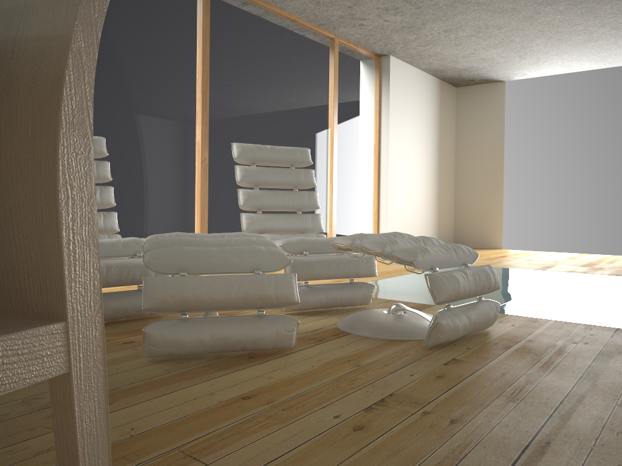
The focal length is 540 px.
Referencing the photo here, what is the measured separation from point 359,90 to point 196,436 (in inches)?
216

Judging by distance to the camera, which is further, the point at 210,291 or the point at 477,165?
the point at 477,165

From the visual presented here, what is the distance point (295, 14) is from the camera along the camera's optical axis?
5247mm

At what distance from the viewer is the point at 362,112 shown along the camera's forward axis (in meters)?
6.37

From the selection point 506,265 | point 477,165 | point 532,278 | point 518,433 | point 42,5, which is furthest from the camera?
point 477,165

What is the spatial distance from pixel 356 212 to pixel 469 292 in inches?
161

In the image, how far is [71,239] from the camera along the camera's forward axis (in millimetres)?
508

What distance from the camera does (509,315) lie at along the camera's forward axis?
2.83 m

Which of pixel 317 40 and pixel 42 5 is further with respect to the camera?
pixel 317 40

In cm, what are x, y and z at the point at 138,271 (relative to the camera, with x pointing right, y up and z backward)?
(-81, -26, -252)

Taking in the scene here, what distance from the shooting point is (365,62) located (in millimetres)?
6404

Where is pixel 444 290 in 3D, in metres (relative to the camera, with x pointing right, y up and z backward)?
(0.52, -0.29, -2.09)

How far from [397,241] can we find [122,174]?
228 centimetres

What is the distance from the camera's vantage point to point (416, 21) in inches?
213

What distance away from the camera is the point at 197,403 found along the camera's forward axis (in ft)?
4.92

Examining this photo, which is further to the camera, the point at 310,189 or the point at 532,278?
the point at 310,189

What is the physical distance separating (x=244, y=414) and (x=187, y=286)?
0.60 meters

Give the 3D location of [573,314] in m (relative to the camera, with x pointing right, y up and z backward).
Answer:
(1.42, -0.52, -2.90)

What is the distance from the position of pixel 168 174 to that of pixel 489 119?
547 cm

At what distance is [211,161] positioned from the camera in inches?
176

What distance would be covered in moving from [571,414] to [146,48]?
361 centimetres

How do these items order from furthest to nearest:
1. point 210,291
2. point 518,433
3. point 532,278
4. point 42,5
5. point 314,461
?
point 532,278 > point 210,291 > point 518,433 > point 314,461 > point 42,5

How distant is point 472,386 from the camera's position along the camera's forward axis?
66.2 inches
